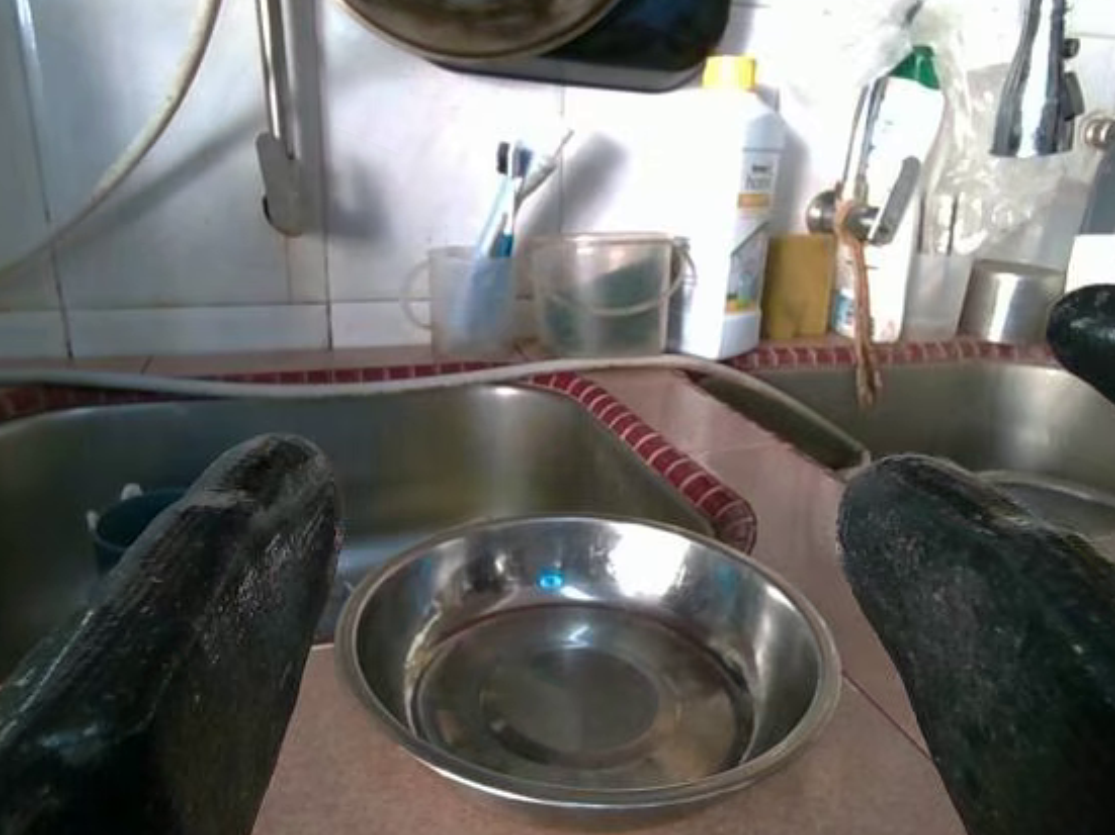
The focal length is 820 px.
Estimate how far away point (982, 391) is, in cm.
75.4
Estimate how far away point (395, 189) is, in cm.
64.3
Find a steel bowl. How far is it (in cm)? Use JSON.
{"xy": [579, 668], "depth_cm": 27.5}
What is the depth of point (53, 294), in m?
0.60
